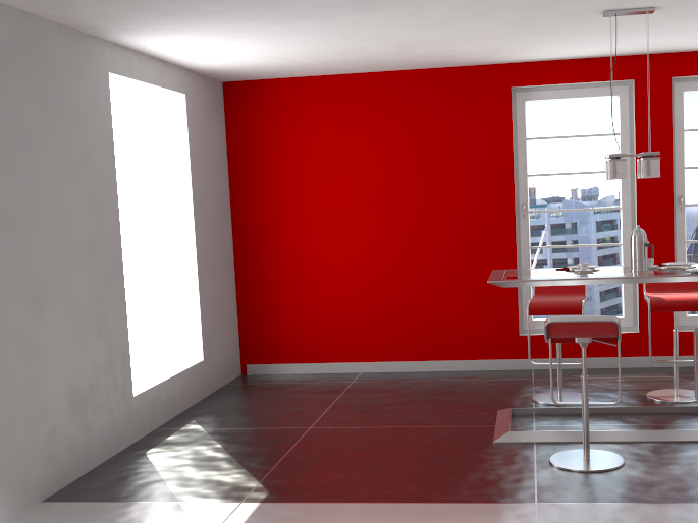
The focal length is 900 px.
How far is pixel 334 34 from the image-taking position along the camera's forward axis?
5927mm

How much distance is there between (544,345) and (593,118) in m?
1.97

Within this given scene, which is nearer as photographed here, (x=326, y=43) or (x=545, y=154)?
(x=326, y=43)

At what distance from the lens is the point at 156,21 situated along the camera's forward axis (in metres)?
5.35

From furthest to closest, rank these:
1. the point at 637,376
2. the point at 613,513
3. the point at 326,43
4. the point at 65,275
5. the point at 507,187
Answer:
1. the point at 507,187
2. the point at 637,376
3. the point at 326,43
4. the point at 65,275
5. the point at 613,513

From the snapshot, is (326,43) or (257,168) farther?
(257,168)

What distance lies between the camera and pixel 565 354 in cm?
761

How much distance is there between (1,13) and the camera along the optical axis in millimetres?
4734

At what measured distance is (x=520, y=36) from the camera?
6.25 metres

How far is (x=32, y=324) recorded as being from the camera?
16.0ft

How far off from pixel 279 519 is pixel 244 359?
12.7 ft

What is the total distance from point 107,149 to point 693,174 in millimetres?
4672

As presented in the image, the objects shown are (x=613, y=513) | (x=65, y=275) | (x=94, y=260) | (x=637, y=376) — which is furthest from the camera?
(x=637, y=376)

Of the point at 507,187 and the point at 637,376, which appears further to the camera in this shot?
the point at 507,187

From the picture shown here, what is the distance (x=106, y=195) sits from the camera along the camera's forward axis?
5.77 meters

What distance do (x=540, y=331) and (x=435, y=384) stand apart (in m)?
1.14

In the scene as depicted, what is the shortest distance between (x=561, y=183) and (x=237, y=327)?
10.2 feet

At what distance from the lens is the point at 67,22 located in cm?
529

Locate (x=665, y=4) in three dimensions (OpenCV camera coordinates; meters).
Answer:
(1.89, -1.54, 5.34)

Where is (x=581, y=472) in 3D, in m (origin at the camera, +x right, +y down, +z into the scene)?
(1.25, 1.14, 4.79)

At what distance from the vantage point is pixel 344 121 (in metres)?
7.83

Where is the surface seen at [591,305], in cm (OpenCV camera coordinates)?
(209, 38, 766)

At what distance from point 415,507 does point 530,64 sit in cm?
436
